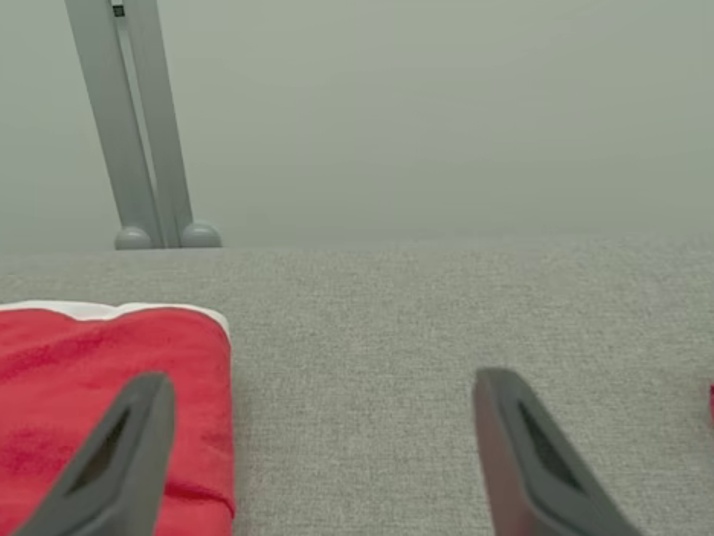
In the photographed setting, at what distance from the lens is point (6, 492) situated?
0.21 m

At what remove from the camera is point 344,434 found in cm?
29.7

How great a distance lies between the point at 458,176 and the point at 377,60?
13.5 cm

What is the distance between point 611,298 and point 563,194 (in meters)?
0.38

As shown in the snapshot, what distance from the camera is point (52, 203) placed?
0.76 meters

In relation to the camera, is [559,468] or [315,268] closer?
[559,468]

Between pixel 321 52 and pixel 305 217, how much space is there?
163 mm

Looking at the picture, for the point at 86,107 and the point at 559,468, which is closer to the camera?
the point at 559,468

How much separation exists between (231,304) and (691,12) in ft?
1.64

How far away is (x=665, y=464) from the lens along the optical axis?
28.3cm

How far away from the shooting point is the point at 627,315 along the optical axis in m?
0.37

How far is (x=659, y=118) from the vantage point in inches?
28.17

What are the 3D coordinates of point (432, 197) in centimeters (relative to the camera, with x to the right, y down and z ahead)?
(7.3, -6.7, 75.5)

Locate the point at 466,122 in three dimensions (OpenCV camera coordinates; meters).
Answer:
(0.099, -0.132, 0.717)

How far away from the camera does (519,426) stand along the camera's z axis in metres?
0.10

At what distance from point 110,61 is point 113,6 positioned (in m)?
0.05

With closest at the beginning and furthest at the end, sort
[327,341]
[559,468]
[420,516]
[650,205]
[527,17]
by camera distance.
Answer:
[559,468] < [420,516] < [327,341] < [527,17] < [650,205]

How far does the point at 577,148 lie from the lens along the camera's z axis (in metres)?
0.73

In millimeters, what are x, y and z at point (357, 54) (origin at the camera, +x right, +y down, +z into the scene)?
(-1, -188, 688)

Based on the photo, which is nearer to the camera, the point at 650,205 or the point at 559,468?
the point at 559,468

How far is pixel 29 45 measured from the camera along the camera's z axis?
683 mm

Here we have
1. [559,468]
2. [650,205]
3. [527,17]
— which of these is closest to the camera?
[559,468]

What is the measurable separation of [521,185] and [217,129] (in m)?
0.29
